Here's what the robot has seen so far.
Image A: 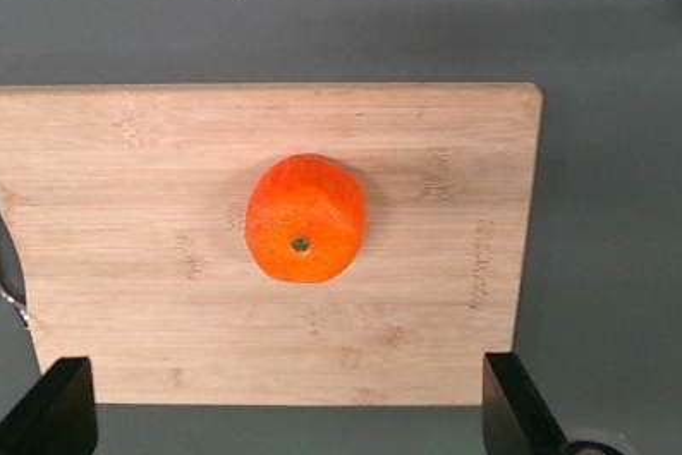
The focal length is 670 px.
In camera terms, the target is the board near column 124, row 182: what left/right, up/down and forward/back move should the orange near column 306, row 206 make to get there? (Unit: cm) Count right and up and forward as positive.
(-11.4, 1.0, 5.4)
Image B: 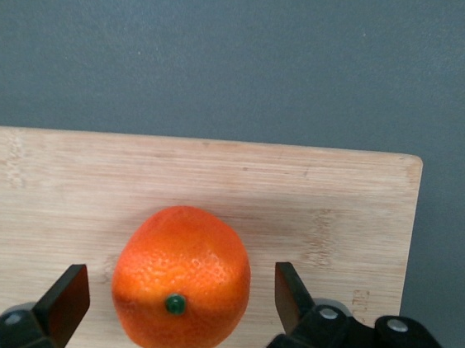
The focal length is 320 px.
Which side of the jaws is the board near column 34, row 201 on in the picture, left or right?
left
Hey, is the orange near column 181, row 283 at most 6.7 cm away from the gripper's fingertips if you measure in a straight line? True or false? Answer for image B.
True
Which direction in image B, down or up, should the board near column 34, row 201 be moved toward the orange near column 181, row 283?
down
